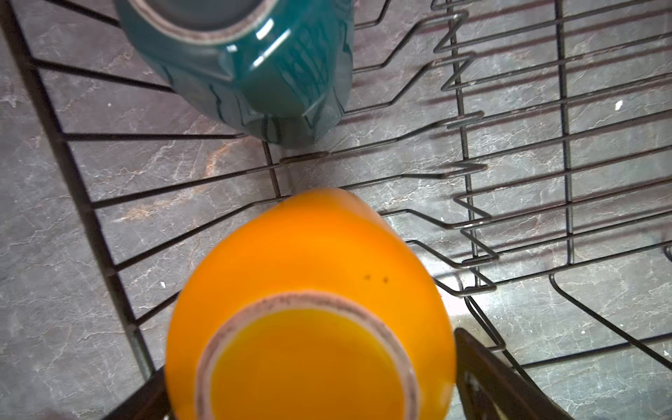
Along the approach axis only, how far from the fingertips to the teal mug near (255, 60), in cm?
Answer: 1.1
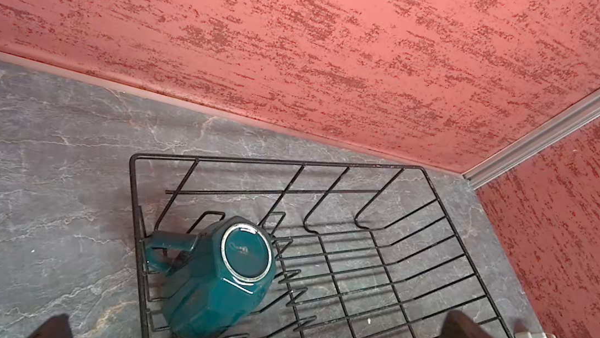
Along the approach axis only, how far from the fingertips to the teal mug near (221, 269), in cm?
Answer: 15.2
